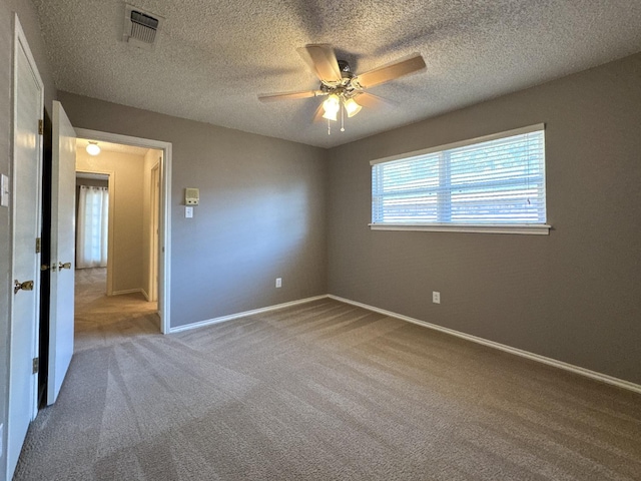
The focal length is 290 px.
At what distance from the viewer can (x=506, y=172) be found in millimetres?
2764

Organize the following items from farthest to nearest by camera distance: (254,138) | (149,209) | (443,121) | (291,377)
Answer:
(149,209)
(254,138)
(443,121)
(291,377)

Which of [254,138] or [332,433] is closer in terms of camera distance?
[332,433]

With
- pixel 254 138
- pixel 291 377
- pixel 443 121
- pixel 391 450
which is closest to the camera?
pixel 391 450

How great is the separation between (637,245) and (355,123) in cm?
273

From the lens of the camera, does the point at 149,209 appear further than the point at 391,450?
Yes

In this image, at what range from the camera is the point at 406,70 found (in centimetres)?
181

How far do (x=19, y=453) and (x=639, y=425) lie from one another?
11.2 ft

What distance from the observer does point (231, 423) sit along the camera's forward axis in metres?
1.76

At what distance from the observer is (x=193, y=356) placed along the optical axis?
265 cm

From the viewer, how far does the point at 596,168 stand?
2.26m

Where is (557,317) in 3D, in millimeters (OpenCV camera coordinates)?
(1995, 645, 2463)

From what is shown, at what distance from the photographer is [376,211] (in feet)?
13.1

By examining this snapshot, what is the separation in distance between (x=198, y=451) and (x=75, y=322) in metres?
3.06

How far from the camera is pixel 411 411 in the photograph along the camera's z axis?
1876mm

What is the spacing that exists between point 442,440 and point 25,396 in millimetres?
2289

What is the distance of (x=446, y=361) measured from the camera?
8.42ft

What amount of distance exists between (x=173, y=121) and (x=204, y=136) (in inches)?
13.7

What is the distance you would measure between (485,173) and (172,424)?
328cm

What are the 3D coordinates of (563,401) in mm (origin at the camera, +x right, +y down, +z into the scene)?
(1642, 1087, 1978)

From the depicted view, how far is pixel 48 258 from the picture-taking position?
2121 mm

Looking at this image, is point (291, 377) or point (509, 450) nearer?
point (509, 450)

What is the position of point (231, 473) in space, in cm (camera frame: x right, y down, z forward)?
(-42, 111, 140)
